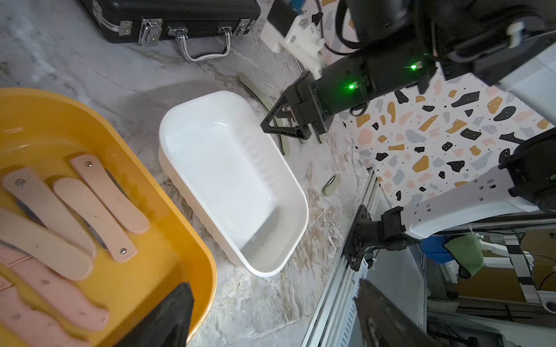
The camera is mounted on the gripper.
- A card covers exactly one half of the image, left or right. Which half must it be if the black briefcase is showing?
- Right.
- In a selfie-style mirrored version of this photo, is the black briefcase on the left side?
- No.
